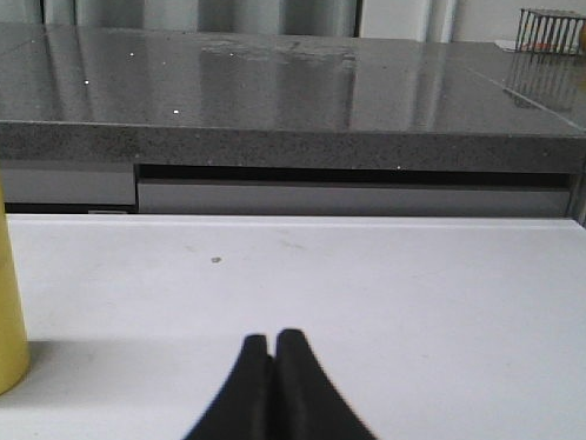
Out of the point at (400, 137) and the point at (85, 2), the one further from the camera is the point at (85, 2).
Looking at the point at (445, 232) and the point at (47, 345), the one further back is the point at (445, 232).
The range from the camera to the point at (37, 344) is 39cm.
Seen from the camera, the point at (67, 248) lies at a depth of 51cm.
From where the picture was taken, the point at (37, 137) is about 53cm away.
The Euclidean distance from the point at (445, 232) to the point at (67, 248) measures 36cm.
